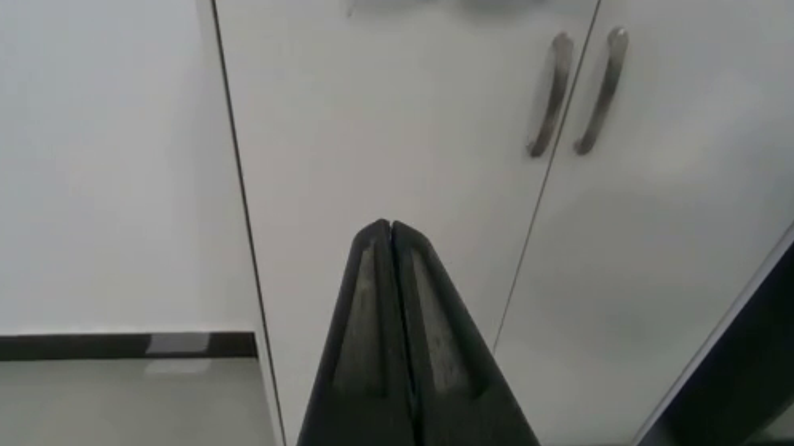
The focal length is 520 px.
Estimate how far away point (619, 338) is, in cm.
46.3
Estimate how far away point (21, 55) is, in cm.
46.7
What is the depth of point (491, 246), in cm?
38.0
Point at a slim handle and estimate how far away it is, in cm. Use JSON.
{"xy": [561, 43], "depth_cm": 28.1}
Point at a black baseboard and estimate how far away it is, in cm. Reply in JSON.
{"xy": [192, 344], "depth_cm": 74.1}
